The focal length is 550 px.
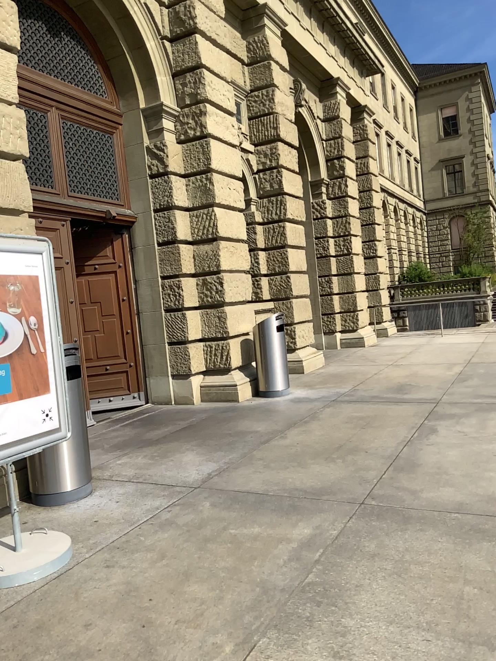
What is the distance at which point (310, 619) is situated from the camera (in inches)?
100

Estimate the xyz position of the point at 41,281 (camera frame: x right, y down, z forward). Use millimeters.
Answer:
(-1337, -272, 3584)

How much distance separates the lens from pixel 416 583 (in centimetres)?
280

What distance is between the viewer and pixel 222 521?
3.72 meters

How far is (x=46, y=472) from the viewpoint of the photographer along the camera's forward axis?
434 cm

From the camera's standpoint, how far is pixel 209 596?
2.82 meters

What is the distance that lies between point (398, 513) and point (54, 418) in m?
2.37

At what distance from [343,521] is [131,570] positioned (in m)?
1.36

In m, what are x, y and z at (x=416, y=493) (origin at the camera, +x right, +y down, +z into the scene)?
(1.19, 1.20, 3.88)

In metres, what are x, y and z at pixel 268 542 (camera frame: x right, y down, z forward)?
(0.13, 1.34, 3.37)

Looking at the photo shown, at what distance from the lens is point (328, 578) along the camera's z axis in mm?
2912

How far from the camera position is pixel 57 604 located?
287 cm

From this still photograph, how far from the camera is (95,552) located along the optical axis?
3.44 m

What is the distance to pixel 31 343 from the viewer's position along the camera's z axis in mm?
3584
